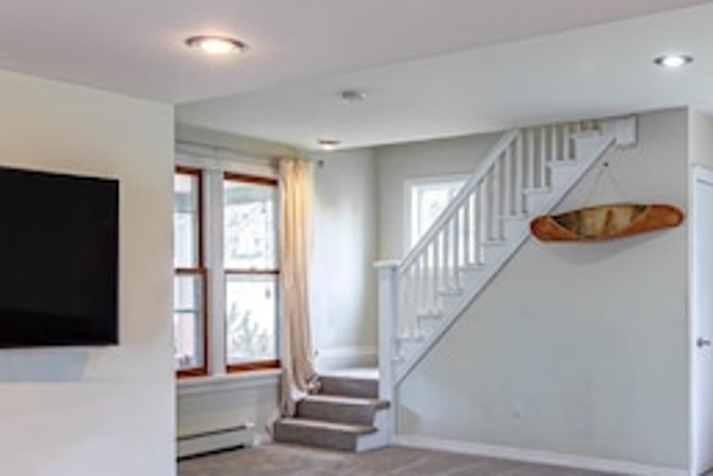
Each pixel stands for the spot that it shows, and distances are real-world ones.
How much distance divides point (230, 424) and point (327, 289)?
1665 mm

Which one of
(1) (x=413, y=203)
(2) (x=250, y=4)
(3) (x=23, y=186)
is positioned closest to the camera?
(2) (x=250, y=4)

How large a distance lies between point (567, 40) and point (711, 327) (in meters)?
2.70

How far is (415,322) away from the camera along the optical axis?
24.0 feet

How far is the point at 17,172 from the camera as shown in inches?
142

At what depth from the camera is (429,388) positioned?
7091 mm

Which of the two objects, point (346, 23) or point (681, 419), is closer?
point (346, 23)

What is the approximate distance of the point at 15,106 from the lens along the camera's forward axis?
3779 millimetres

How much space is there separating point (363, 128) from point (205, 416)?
247 cm

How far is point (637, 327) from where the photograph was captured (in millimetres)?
5910

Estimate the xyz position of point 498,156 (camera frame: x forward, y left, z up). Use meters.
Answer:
(6.83, -1.08, 0.60)

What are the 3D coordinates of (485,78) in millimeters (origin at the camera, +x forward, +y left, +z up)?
(5127, -729, 870)

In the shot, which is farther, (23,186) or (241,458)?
(241,458)

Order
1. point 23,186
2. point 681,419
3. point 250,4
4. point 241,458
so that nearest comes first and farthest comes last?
point 250,4 < point 23,186 < point 681,419 < point 241,458

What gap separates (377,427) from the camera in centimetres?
713

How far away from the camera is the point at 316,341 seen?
8.15m

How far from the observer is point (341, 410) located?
23.9 ft

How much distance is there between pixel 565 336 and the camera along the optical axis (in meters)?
6.31

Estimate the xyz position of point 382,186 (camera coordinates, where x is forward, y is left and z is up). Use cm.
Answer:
(870, -28, 46)

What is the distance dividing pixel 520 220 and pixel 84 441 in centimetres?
368

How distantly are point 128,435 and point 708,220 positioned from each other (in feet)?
13.0

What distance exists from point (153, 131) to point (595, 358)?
3402 mm

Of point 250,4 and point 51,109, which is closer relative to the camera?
point 250,4
